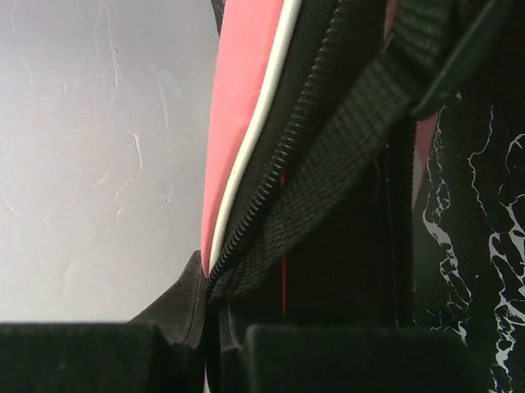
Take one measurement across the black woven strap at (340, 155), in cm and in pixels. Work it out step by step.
Physical size ≈ 1.3 cm
Opposite edges: (316, 139), (364, 170)
Size in the image = √((364 − 316)² + (170 − 139)²) = 57 px
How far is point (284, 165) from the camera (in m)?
0.087
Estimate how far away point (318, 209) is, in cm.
9.0
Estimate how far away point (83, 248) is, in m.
0.580
